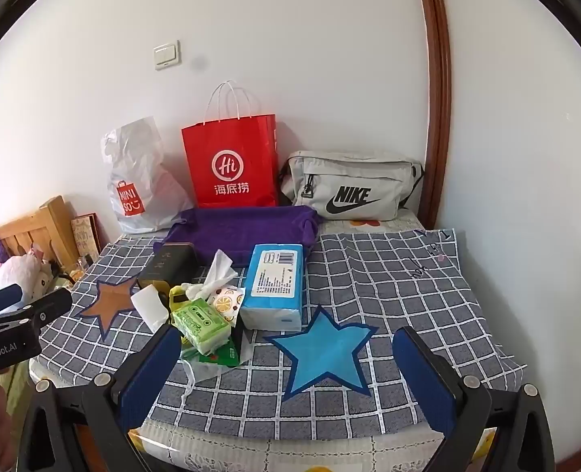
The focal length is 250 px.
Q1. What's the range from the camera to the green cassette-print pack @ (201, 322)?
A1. approximately 12 in

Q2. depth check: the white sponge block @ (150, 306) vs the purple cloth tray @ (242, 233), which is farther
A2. the purple cloth tray

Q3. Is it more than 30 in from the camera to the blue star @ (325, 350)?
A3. no

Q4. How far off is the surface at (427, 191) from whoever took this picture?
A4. approximately 29 in

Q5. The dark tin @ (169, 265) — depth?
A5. approximately 17 in

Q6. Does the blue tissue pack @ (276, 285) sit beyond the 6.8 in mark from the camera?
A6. yes

